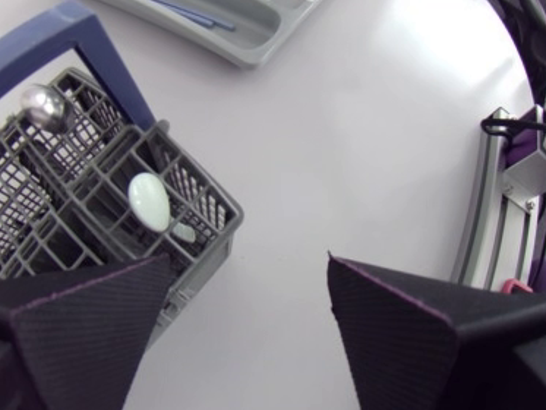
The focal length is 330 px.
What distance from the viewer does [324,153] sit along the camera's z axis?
30.8 centimetres

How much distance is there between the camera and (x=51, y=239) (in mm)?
134

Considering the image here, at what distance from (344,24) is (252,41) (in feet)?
0.418

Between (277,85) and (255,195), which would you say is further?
(277,85)

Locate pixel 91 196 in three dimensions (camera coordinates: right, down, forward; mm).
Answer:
(-86, -2, 140)

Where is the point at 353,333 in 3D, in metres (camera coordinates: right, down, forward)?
(0.022, 0.035, 0.085)

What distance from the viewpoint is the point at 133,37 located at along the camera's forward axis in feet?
1.049

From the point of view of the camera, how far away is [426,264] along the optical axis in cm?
29.1

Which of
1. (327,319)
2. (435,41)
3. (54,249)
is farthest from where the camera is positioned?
(435,41)

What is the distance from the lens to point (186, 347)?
243 mm

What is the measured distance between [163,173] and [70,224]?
5.7 centimetres

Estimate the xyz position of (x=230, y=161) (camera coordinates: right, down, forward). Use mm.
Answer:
(-38, -38, 292)

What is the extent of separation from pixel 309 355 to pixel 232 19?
0.358m

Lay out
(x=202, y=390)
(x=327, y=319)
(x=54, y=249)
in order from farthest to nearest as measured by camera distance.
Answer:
(x=327, y=319) → (x=202, y=390) → (x=54, y=249)

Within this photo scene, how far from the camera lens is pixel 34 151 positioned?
0.150m

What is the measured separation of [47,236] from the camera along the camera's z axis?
0.130m

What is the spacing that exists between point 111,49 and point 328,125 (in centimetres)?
24.7

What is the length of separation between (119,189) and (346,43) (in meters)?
0.323

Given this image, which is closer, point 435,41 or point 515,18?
point 435,41

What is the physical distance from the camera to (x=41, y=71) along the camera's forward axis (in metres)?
0.292

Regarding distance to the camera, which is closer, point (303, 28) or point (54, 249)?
point (54, 249)

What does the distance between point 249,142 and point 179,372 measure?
0.210 metres

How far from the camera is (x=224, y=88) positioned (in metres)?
0.314
